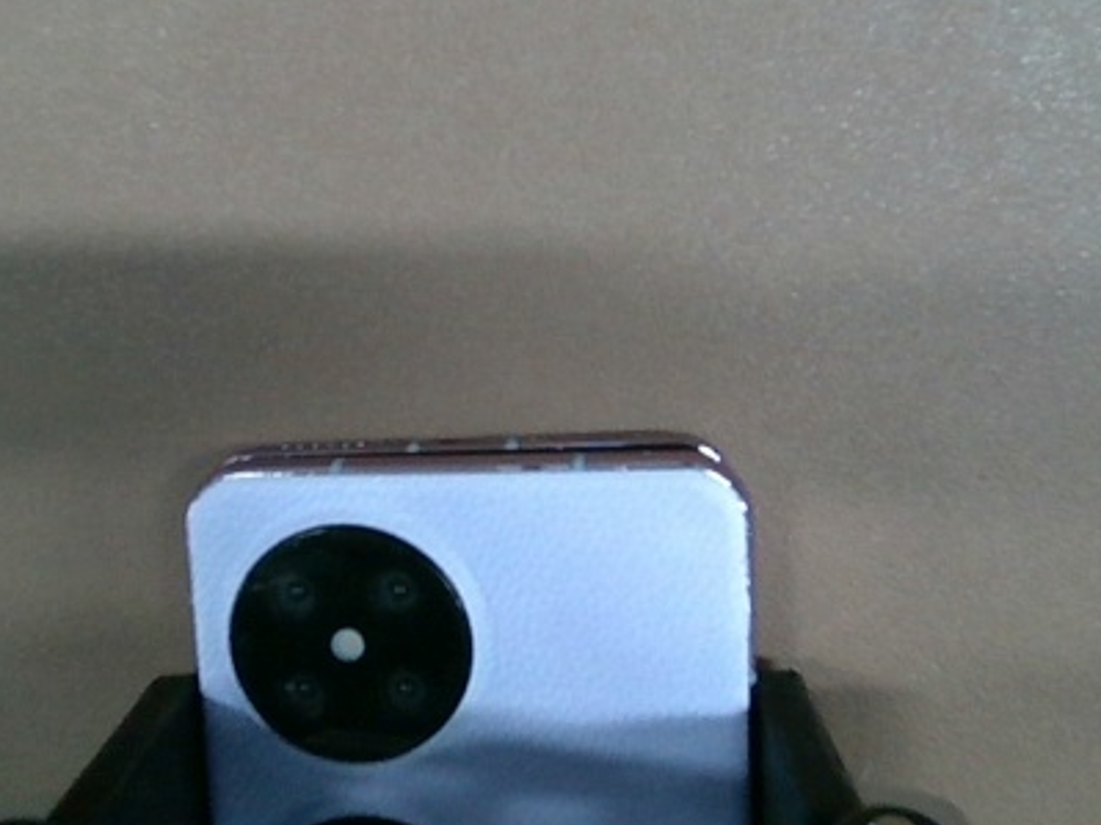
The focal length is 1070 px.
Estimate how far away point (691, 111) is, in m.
0.142
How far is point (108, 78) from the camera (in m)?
0.147
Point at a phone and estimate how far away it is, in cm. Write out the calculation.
Position in the image: (478, 644)
Edges: (209, 714), (750, 702)
Size in pixels = √((750 − 209)² + (714 − 702)²) = 541 px
Actual size ≈ 6.9 cm
Distance from the camera = focal length × actual size / size in pixels = 1070 × 6.9 / 541 = 13.6 cm
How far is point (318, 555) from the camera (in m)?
0.133
